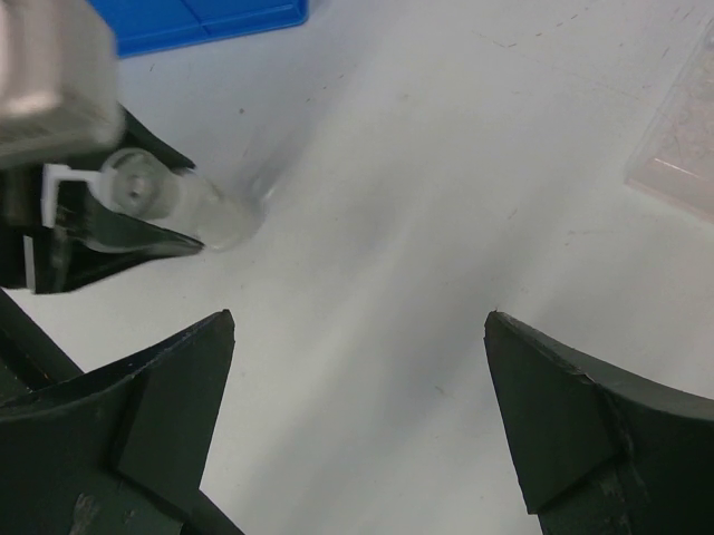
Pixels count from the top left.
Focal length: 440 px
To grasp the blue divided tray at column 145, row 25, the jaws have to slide left.
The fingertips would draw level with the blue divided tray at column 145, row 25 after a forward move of two hundred ninety-one millimetres.
